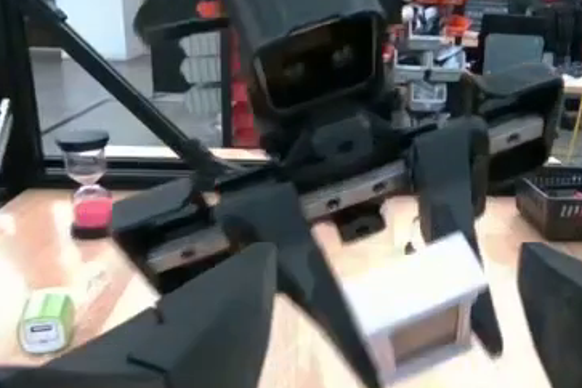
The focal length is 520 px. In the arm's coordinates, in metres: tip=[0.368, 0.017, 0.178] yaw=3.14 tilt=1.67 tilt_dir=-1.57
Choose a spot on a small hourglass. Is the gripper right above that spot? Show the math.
Small hourglass: pixel (80, 145)
Where the gripper would land: below the picture
Error right in the picture ≈ -0.251 m
Error up in the picture ≈ 0.363 m
Picture right, in the arm's axes = (cos(yaw), sin(yaw)) = (cos(3.14), sin(3.14)) = (-1.000, 0.002)
Picture up, in the arm's axes = (-sin(yaw), cos(yaw)) = (-0.002, -1.000)
Move = error right × picture right + error up × picture up = -0.251 × (-1.000, 0.002) + 0.363 × (-0.002, -1.000) = (0.250, -0.364) m
New position = tip + move = (0.368, 0.017) + (0.250, -0.364) = (0.618, -0.347) m
Distance to move = √(0.250² + (-0.364)²) = 0.442 m
Lined up (within 0.02 m)? 0.442 ≥ 0.02, so no
